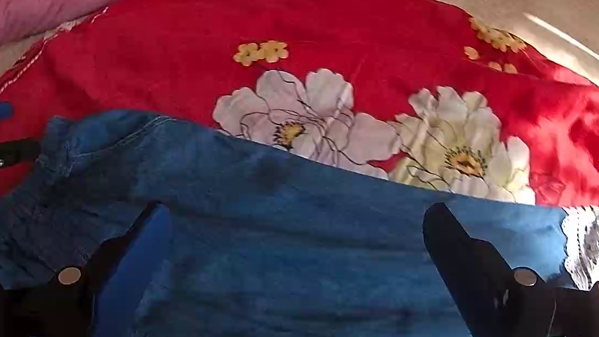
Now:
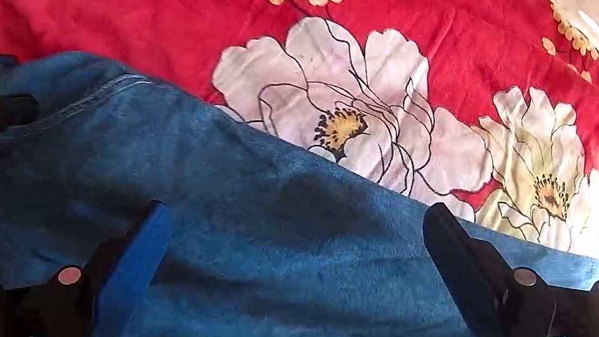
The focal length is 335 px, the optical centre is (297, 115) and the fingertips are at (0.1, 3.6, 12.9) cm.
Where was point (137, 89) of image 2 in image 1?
[167, 124]
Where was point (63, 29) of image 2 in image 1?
[111, 96]
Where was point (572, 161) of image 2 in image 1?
[486, 133]
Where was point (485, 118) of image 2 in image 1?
[401, 114]
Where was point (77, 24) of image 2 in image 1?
[119, 93]
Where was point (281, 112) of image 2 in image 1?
[253, 128]
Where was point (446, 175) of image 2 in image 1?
[361, 152]
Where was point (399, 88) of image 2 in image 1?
[331, 105]
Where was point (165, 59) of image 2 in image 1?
[182, 109]
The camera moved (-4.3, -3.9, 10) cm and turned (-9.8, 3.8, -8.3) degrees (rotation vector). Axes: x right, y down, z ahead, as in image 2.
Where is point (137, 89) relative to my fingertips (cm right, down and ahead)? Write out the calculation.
In image 1: (167, 124)
Lens distortion: large, but it mostly cancels out here
With the camera's turn undone = (167, 124) rotated by (9.8, -3.8, 8.3) degrees = (143, 44)
Parallax in y = 44 - 89 = -45 px
Pixels from centre = 44 - 115 = -71 px
Depth = (focal length · move down - pixels from centre · move ahead) / parallax = (335 · (-3.9) - (-71) · 10) / (-45) = (-1306.5 - (-710)) / (-45) = -596.5 / (-45) = 13.3 cm
Right of the camera ≈ -6.9 cm
Down from the camera ≈ -1.1 cm
From the fingertips = (right, down, depth) - fingertips = (-6.9, -1.1, 13.3) - (0.1, 3.6, 12.9) = (-7.0, -4.7, 0.4) cm
Between the fingers? no
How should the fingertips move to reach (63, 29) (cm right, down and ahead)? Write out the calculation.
In image 1: (111, 96)
Lens distortion: too large to triangulate
Depth by eye ≈ 17.7 cm
Right of the camera ≈ -15.5 cm
Down from the camera ≈ -5.7 cm
From the fingertips = (right, down, depth) - fingertips = (-15.5, -5.7, 17.7) - (0.1, 3.6, 12.9) = (-15.6, -9.3, 4.8) cm
Between the fingers? no
